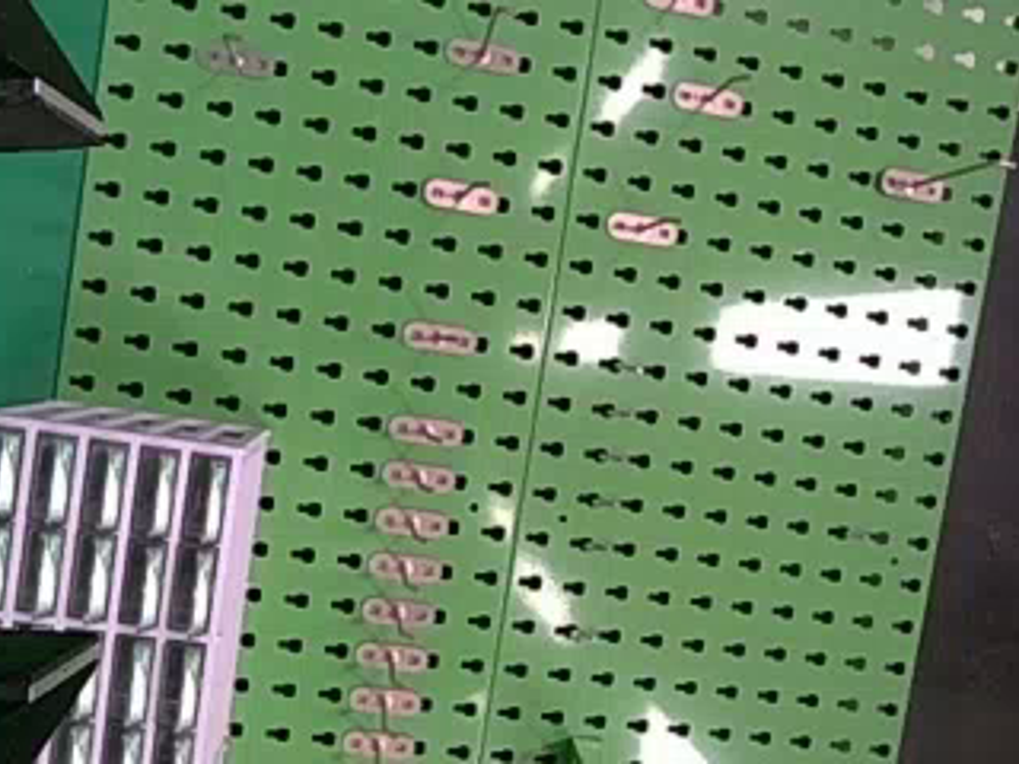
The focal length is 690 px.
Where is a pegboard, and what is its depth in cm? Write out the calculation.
Position in the image: (702, 399)
Edge pixels: (65, 382), (963, 382)
Size in pixels = 963 - 65 = 898 px
Real size ≈ 99.3 cm
Distance = focal length · real size / size in pixels = 690 · 99.3 / 898 = 76.3 cm
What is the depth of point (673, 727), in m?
0.781
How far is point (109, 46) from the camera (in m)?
0.686
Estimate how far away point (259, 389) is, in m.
0.716
